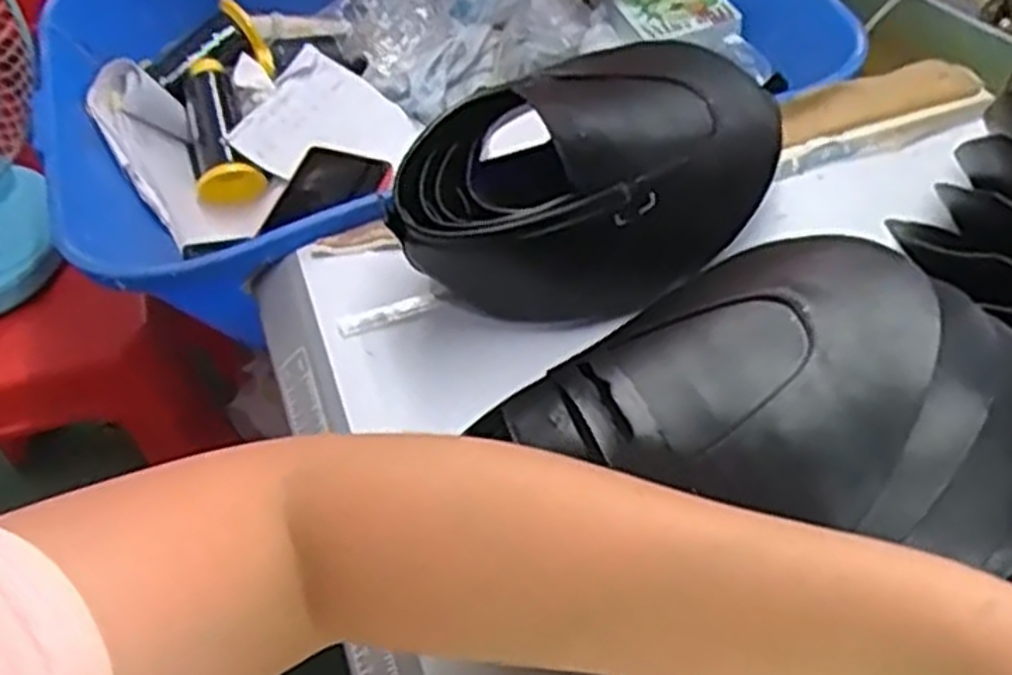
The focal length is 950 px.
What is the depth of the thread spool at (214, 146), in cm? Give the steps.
Edge pixels: (209, 57), (232, 208)
Real span ≈ 14.2 cm
Apparent span = √((232 - 209)² + (208 - 57)²) = 153 px
Distance from the camera = focal length · real span / apparent span = 950 · 14.2 / 153 = 88.2 cm
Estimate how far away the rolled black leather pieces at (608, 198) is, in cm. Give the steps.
Edge pixels: (405, 255), (780, 113)
Real span ≈ 24.7 cm
Apparent span = √((780 - 405)² + (255 - 113)²) = 401 px
Distance from the camera = focal length · real span / apparent span = 950 · 24.7 / 401 = 58.5 cm
